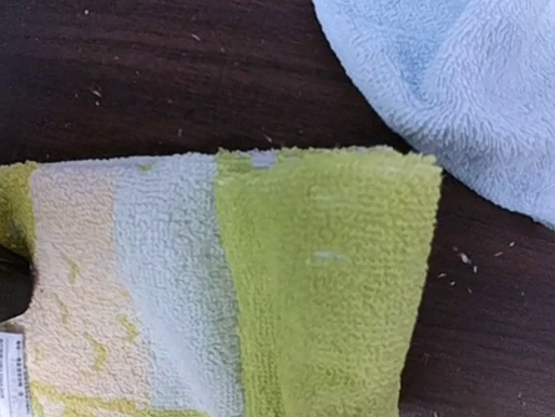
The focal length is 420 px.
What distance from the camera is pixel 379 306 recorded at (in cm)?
7.4

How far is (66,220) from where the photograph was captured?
0.11 meters

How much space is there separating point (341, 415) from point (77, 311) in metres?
0.08

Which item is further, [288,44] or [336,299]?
[288,44]

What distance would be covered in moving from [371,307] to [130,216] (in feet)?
0.21

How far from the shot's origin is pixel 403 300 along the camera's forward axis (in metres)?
0.07

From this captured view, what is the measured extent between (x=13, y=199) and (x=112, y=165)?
0.114 ft

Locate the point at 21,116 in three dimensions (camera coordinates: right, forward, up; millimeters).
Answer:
(-88, 125, 31)

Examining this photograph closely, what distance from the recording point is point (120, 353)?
0.358 feet

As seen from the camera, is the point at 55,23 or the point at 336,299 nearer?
the point at 336,299

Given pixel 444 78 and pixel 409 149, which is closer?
pixel 444 78

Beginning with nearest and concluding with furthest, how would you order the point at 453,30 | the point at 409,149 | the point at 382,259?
the point at 382,259
the point at 453,30
the point at 409,149

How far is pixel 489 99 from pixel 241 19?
77mm

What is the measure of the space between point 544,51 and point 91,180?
0.464ft

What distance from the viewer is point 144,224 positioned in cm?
10.4

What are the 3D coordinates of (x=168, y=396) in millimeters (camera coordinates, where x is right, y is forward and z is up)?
(-31, 108, -52)

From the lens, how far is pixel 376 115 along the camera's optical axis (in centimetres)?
12.0

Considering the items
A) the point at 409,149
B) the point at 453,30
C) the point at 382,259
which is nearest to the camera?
the point at 382,259

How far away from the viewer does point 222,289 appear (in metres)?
0.10

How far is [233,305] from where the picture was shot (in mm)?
104

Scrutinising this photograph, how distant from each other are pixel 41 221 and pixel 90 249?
18mm

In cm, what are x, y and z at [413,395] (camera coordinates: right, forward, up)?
(4.2, 11.9, -5.9)

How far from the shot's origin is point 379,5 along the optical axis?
0.12m
